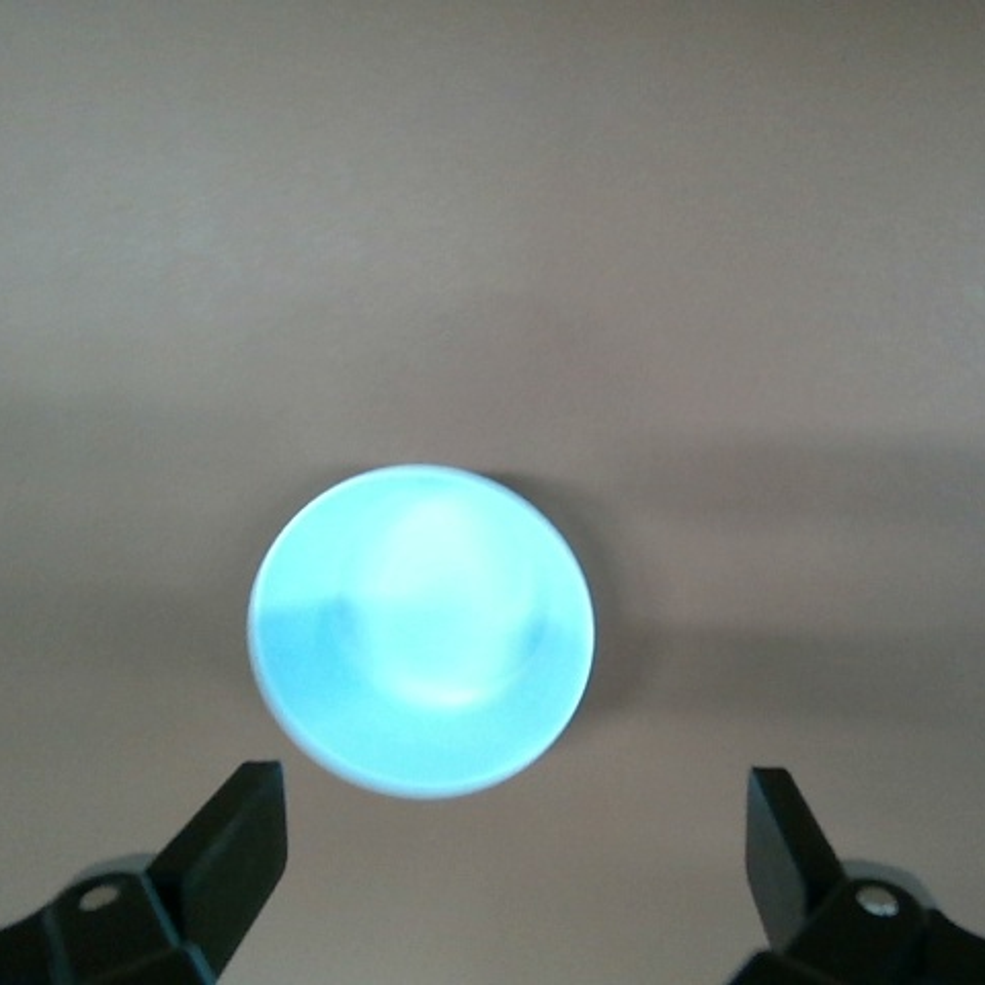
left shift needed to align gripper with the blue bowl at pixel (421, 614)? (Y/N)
Y

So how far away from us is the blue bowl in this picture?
about 312 millimeters

